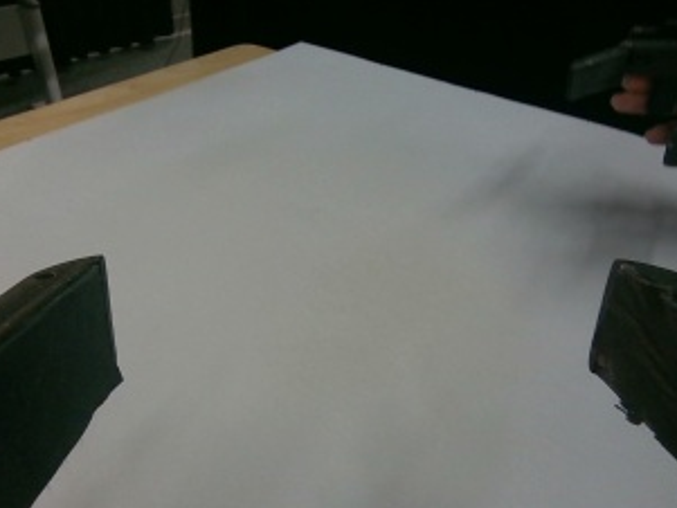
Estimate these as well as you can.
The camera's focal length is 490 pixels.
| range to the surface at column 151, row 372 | 23.4 cm |
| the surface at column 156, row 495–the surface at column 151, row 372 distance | 6.2 cm |
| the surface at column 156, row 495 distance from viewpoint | 19.0 cm |
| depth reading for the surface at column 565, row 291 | 31.9 cm |
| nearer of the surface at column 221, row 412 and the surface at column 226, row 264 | The surface at column 221, row 412 |
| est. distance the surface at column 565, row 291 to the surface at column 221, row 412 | 22.6 cm |
